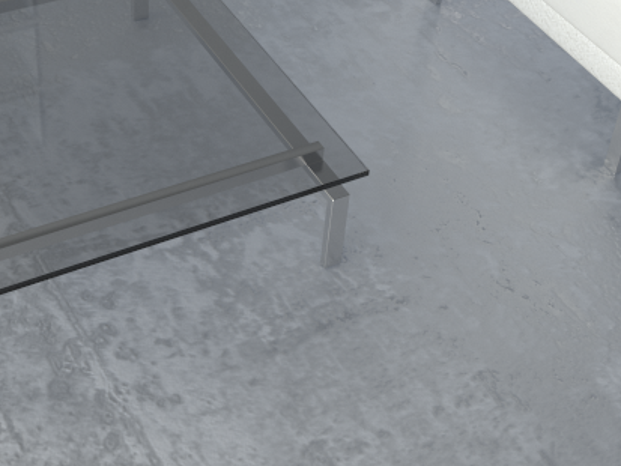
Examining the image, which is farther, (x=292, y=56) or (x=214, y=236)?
(x=292, y=56)

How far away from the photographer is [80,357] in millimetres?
2016

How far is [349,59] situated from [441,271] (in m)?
0.59

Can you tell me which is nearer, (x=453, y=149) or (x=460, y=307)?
(x=460, y=307)

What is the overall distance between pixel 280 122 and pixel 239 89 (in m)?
0.11

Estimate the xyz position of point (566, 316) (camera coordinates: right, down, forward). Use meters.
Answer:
(0.41, 0.13, 2.15)

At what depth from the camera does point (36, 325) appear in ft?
6.74

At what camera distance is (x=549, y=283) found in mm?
2207

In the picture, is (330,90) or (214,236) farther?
(330,90)

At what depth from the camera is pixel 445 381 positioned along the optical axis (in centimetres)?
204

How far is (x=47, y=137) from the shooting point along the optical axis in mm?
2082

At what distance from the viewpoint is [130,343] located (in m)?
2.04

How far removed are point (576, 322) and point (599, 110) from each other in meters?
0.58

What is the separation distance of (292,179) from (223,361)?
0.30 m

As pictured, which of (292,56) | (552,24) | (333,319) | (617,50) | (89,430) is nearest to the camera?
(89,430)

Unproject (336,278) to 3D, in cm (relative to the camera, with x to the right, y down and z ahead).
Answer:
(4, 7, 218)

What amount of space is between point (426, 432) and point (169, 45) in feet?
2.63

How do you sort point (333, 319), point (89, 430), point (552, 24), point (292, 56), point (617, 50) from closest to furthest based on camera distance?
point (89, 430) < point (333, 319) < point (617, 50) < point (552, 24) < point (292, 56)

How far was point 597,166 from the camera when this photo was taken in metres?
2.44

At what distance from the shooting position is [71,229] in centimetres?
194

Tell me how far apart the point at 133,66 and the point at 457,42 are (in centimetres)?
76

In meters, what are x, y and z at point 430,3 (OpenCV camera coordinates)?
(0.25, -0.48, 2.78)

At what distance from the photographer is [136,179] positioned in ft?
6.65
